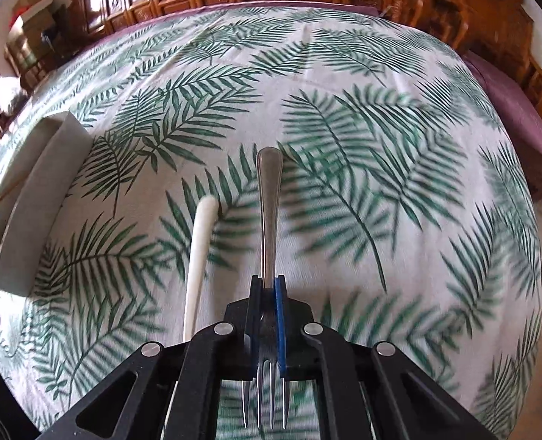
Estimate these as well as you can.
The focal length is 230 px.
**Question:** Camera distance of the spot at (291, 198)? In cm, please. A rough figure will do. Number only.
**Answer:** 15

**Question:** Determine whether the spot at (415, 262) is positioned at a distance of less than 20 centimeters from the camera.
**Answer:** Yes.

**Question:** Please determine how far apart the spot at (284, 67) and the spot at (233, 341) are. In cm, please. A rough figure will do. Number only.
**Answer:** 26

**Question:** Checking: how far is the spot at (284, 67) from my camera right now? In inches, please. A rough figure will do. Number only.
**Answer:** 9

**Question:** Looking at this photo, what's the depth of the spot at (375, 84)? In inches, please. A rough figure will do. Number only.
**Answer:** 8

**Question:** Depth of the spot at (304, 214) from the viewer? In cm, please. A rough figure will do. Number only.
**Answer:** 15

